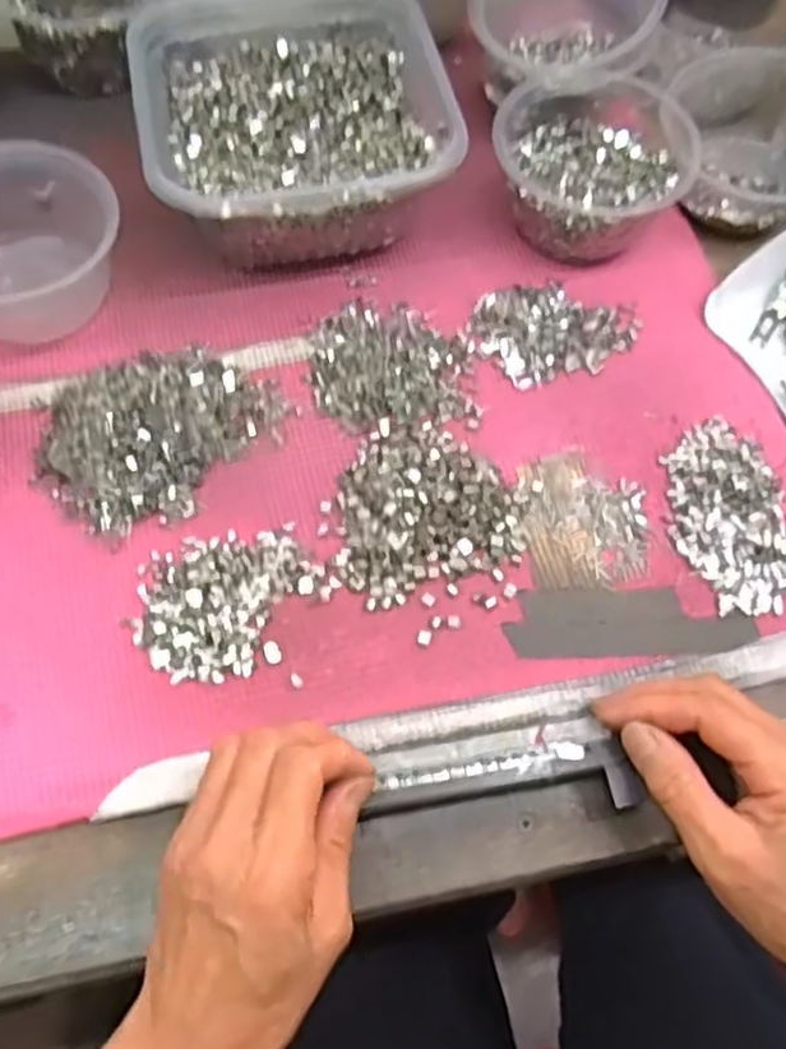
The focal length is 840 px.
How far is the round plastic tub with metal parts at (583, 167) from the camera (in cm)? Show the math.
Opposite edges: (494, 150), (700, 150)
True size ≈ 12.5 cm
Apparent size = 700 - 494 = 206 px
Depth = focal length * true size / apparent size = 840 * 12.5 / 206 = 51.0 cm
